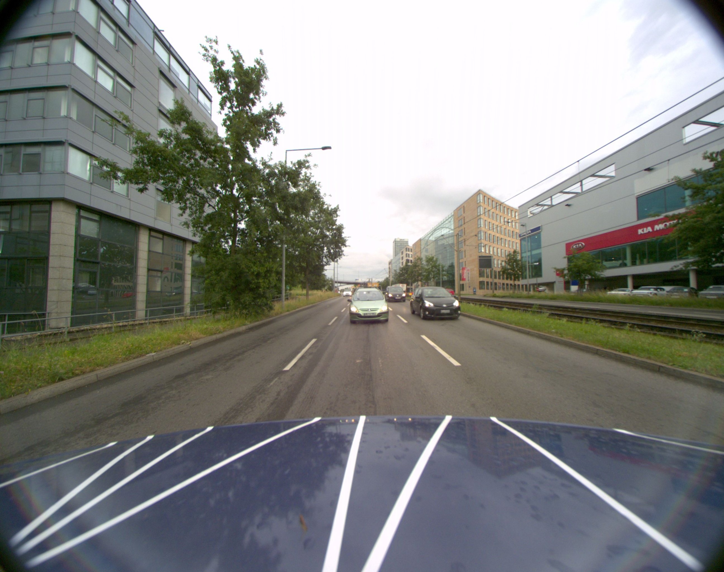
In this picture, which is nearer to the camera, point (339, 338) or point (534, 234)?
point (339, 338)

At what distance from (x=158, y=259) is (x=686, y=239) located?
39.8m

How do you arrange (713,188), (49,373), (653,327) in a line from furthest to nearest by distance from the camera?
1. (713,188)
2. (653,327)
3. (49,373)

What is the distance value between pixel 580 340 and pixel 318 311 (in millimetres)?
14637

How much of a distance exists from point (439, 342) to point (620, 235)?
4208 centimetres

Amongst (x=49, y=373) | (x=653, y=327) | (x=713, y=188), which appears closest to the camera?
(x=49, y=373)

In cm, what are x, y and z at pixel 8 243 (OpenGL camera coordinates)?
(-2141, 270, -1536)

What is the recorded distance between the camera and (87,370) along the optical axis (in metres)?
4.93

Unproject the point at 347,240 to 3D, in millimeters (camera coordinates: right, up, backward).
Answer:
(-1836, 5412, -28304)

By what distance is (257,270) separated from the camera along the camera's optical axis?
1113cm

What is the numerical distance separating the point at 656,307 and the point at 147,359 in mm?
32114

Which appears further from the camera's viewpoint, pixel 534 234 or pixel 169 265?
pixel 534 234

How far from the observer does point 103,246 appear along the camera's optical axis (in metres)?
17.6

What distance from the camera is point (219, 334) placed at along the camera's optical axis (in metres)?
8.73

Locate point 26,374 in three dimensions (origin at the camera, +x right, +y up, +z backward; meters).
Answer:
(-5.48, -1.40, -4.13)

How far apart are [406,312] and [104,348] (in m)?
13.4

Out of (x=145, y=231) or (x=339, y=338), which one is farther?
(x=145, y=231)

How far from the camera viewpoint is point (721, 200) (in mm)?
16597

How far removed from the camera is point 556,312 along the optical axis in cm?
1519

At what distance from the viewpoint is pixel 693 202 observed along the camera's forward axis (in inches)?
737

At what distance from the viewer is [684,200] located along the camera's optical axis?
18.3 metres

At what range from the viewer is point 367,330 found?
32.4 ft

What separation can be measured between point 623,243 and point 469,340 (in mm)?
40821
